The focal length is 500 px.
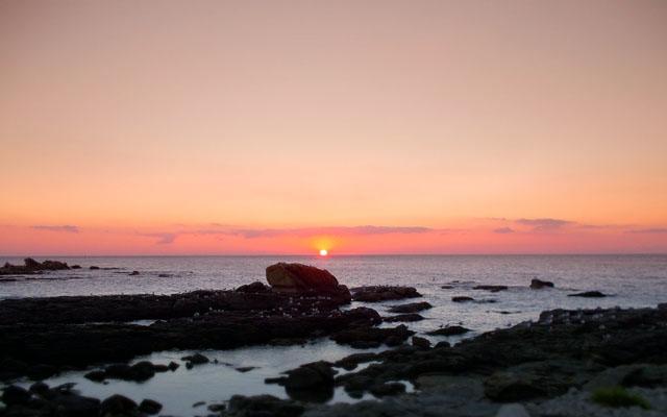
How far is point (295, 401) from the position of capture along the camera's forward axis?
19.2 meters

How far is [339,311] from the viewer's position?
51031mm

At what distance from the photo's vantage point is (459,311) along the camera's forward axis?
5650 centimetres

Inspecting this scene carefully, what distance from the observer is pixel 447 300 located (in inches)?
2699

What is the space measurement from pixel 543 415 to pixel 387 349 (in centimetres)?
1711

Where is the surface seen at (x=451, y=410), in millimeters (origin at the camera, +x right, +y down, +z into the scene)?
(4220, 7194, 17812)

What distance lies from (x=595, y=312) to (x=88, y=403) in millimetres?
43197

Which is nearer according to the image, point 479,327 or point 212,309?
point 479,327

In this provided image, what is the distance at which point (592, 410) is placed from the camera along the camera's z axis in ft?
53.9

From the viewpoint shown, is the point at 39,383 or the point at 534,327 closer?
the point at 39,383

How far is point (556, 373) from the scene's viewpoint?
2333cm

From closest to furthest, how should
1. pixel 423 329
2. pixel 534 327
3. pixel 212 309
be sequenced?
pixel 534 327 < pixel 423 329 < pixel 212 309

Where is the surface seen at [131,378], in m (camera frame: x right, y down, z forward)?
(-10.31, 8.71, 25.53)

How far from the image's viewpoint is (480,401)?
1897 centimetres

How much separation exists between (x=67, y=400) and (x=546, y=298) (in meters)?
64.3

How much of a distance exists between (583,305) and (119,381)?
53.4 meters

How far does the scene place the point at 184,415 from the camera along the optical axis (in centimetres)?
1983

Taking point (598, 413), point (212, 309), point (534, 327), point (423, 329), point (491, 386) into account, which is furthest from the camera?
point (212, 309)

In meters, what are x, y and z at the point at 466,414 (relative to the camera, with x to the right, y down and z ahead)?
(4.62, 7.15, 17.34)

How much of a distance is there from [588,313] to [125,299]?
47902 mm

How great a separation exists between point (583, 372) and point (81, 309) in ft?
141

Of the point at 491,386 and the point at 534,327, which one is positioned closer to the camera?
the point at 491,386

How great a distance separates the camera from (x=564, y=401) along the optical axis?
17.6m
